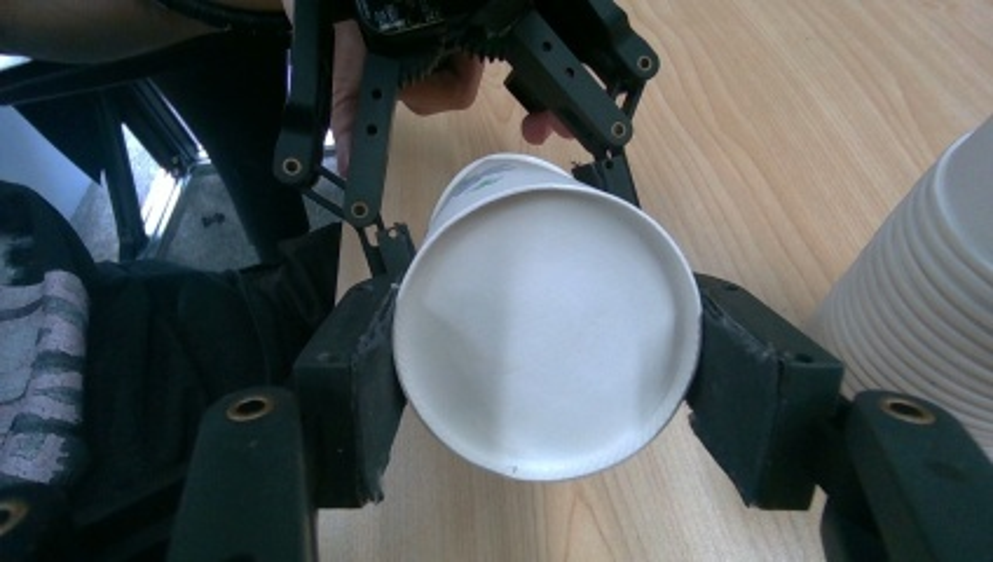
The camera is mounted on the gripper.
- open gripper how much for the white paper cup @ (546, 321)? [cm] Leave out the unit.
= 5.1
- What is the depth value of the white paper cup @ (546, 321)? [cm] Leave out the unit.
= 8.6
